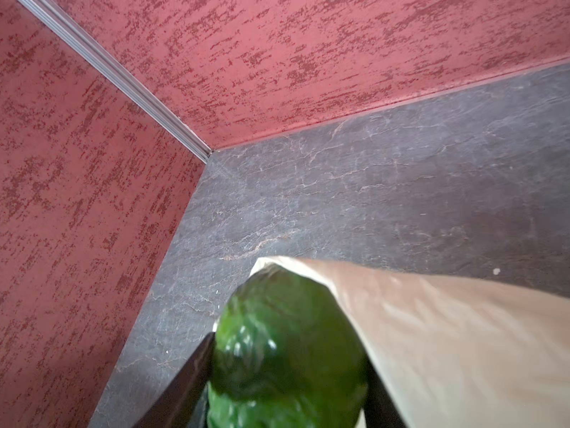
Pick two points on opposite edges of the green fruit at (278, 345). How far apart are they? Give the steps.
Actual span ≈ 4.8 cm
Edges: (213, 345), (362, 345)
Apparent span = 362 - 213 = 149 px
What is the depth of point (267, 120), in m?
0.611
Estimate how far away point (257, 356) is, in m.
0.069
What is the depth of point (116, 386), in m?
0.495
